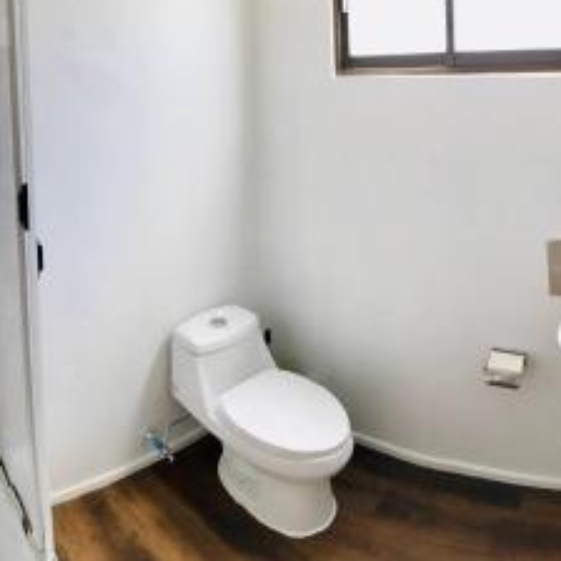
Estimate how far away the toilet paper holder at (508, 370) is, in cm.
279.5
